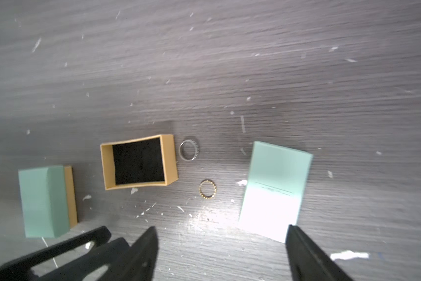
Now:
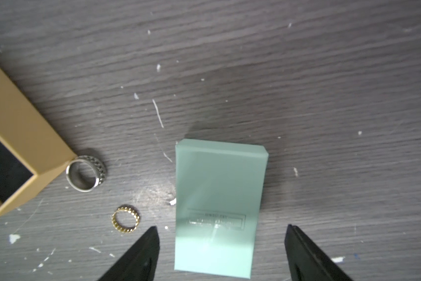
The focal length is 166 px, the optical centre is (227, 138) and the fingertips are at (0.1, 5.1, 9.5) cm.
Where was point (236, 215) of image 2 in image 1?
[286, 192]
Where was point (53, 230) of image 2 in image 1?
[159, 189]
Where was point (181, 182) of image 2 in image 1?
[254, 164]
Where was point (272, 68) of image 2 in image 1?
[317, 105]
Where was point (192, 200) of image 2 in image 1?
[259, 177]
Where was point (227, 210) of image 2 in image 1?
[281, 188]
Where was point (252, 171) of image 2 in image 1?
[300, 164]
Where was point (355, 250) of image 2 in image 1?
[379, 249]
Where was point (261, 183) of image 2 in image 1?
[307, 172]
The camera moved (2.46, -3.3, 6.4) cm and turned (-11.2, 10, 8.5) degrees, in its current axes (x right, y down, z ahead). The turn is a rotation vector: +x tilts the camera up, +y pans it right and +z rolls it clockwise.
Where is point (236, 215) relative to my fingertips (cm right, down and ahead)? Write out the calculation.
In image 1: (286, 192)
Lens distortion: small
Without the rotation = (286, 192) rotated by (11.2, -10, -8.5) degrees = (258, 150)
Disparity in y = 150 − 215 = -65 px
Pixels from centre = 150 − 138 = 12 px
Depth = (focal length × move down − pixels from centre × move ahead) / disparity = (166 × (-3.3) − 12 × 6.4) / (-65) = (-547.8 − 76.8) / (-65) = -624.6 / (-65) = 9.6 cm
Right of the camera ≈ 0.5 cm
Down from the camera ≈ 4.2 cm
Offset = (right, down, depth) − fingertips = (0.5, 4.2, 9.6) − (0.1, 5.1, 9.5) = (0.4, -0.9, 0.1) cm
Would closing now pinch that exact spot? maybe
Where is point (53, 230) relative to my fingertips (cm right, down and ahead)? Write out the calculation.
In image 1: (159, 189)
Lens distortion: small
Without the rotation = (159, 189) rotated by (11.2, -10, -8.5) degrees = (133, 170)
Disparity in x = 133 − 53 = 80 px
Pixels from centre = 133 − 227 = -94 px
Depth = (focal length × move right − pixels from centre × move ahead) / disparity = (166 × 2.46 − (-94) × 6.4) / 80 = (408.36 − (-601.6)) / 80 = 1009.96 / 80 = 12.6 cm
Right of the camera ≈ -13.3 cm
Down from the camera ≈ 6.5 cm
Offset = (right, down, depth) − fingertips = (-13.3, 6.5, 12.6) − (0.1, 5.1, 9.5) = (-13.4, 1.4, 3.1) cm
Would closing now pinch that exact spot? no
